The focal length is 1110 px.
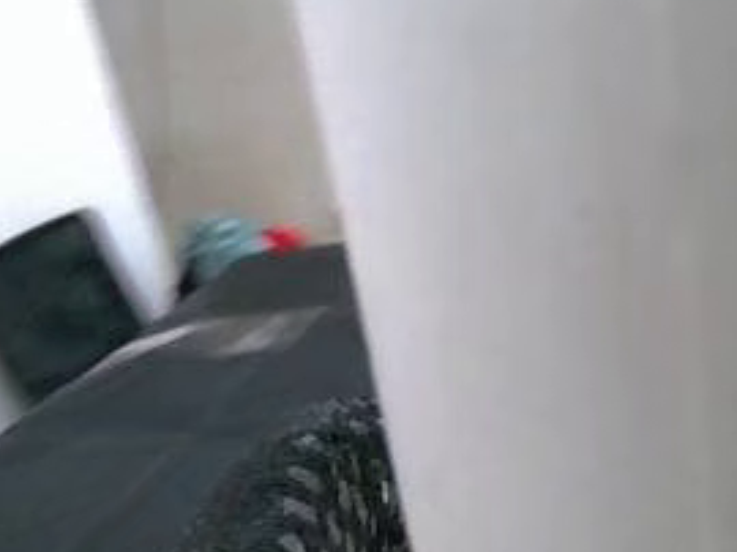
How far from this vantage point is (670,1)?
0.164 feet

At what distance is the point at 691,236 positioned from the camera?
52 mm

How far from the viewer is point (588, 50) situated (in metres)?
0.052

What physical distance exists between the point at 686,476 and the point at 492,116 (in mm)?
20

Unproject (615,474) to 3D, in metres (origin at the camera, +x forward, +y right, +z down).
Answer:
(0.055, 0.013, 0.010)

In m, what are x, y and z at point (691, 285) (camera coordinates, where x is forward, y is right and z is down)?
(0.052, 0.016, 0.000)

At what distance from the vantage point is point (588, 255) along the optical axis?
5.4cm

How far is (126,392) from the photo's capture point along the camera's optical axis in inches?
32.05

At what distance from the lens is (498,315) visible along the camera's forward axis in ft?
0.187

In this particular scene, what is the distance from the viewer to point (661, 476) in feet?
0.179

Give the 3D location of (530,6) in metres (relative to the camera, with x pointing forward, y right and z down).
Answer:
(0.052, 0.008, -0.012)

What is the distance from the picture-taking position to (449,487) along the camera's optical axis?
59 millimetres

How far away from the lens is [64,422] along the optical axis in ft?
2.567
